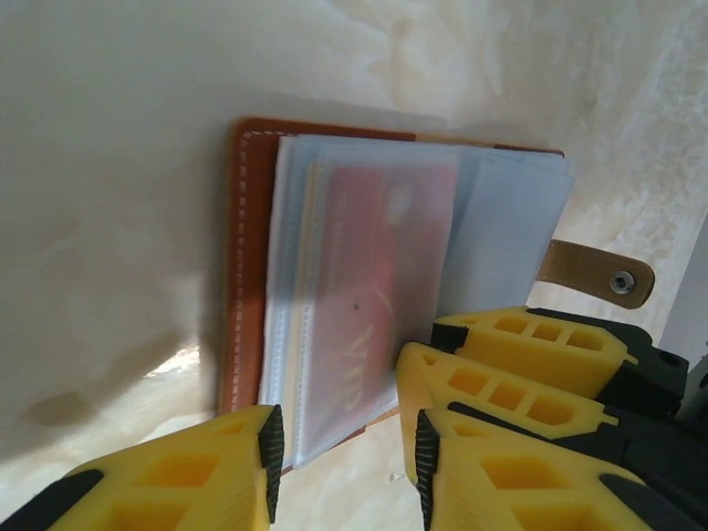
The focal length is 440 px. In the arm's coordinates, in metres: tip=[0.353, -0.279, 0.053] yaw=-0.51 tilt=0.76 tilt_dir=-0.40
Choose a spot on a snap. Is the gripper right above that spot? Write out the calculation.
Snap: pixel (592, 273)
Spot straight below the gripper: (277, 373)
Offset right in the picture ~ 0.145 m
Offset up in the picture ~ -0.005 m (measured parallel to the ground, though from here the point appears above the landing spot)
Picture right, in the arm's axes = (cos(yaw), sin(yaw)) = (cos(-0.51), sin(-0.51)) = (0.873, -0.488)
Picture up, in the arm's axes = (-sin(yaw), cos(yaw)) = (0.488, 0.873)
Move = offset right * picture right + offset up * picture up = 0.145 * (0.873, -0.488) + (-0.005) * (0.488, 0.873) = (0.124, -0.075) m
Target = tip + move = (0.353, -0.279) + (0.124, -0.075) = (0.477, -0.354) m
Length of the move = sqrt(0.124**2 + (-0.075)**2) = 0.145 m
Lined up (within 0.02 m)? 0.145 >= 0.02, so no
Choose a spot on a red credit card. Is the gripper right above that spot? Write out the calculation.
Red credit card: pixel (376, 254)
Spot straight below the gripper: (277, 373)
Offset right in the picture ~ 0.033 m
Offset up in the picture ~ 0.025 m
Picture right, in the arm's axes = (cos(yaw), sin(yaw)) = (cos(-0.51), sin(-0.51)) = (0.873, -0.488)
Picture up, in the arm's axes = (-sin(yaw), cos(yaw)) = (0.488, 0.873)
Move = offset right * picture right + offset up * picture up = 0.033 * (0.873, -0.488) + 0.025 * (0.488, 0.873) = (0.041, 0.006) m
Target = tip + move = (0.353, -0.279) + (0.041, 0.006) = (0.394, -0.273) m
Length of the move = sqrt(0.041**2 + 0.006**2) = 0.041 m
Lined up (within 0.02 m)? 0.041 >= 0.02, so no
